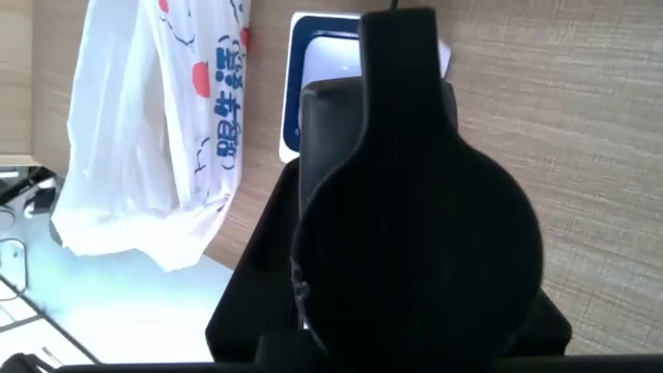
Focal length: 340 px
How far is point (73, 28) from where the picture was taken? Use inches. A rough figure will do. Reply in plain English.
From the viewpoint of this photo, point (73, 28) is 19 in away.
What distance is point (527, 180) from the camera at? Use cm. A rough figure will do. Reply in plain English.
Point (527, 180) sits 22 cm from the camera.
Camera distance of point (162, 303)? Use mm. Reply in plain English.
The camera is separated from point (162, 303) by 1550 mm.
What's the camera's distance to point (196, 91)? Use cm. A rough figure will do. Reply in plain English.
Point (196, 91) is at a depth of 27 cm.
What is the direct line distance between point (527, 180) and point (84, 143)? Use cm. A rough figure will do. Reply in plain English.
In the real scene, point (527, 180) and point (84, 143) are separated by 40 cm, point to point.
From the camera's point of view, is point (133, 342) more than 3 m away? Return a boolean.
false
